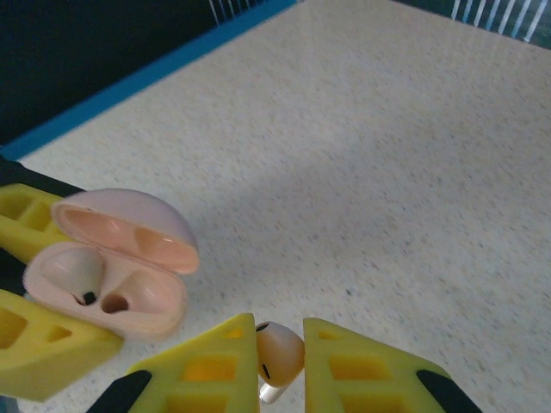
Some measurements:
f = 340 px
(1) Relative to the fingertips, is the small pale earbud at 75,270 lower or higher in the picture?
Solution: Higher.
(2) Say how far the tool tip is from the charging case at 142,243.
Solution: 5.2 centimetres.
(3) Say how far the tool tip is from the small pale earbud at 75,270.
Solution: 6.4 centimetres.
